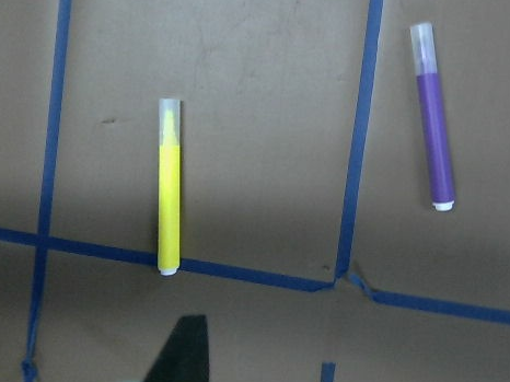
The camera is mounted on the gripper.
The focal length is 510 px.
Right now, the purple pen is 221 mm from the gripper tips.
